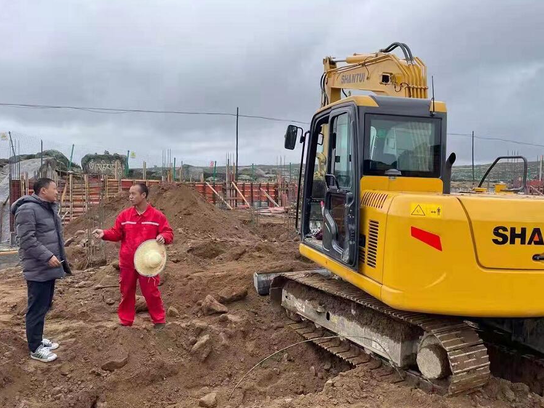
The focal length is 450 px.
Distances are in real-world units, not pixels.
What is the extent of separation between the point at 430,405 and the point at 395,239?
49.0 inches

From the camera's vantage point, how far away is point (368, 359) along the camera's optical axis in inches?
170

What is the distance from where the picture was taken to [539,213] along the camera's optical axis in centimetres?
327

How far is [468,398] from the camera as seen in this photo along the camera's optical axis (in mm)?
3338

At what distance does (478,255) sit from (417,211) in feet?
1.77

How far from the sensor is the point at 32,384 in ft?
14.2

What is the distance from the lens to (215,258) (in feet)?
29.0

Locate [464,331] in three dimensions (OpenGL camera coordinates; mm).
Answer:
(1546, -1028, -3567)

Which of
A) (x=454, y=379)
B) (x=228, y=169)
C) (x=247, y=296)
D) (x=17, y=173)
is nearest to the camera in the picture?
(x=454, y=379)

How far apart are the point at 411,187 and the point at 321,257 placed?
1.22 meters

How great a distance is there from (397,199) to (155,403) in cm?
298

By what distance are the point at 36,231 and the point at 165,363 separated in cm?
192

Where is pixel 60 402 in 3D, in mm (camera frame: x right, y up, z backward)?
(-1938, -1818, -4111)

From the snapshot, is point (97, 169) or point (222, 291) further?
point (97, 169)

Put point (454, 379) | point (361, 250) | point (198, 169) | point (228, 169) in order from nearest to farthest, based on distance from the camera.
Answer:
point (454, 379) < point (361, 250) < point (228, 169) < point (198, 169)

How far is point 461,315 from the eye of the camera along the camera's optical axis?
349cm

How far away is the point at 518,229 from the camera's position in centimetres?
326

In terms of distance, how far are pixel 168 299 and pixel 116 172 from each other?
15279mm

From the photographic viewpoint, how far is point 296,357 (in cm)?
508

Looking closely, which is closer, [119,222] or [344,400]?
[344,400]

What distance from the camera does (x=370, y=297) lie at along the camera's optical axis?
4.41 metres

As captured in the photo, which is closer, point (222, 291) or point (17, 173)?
point (222, 291)

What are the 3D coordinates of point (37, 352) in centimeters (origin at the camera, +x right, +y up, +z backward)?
(-241, -152, -462)
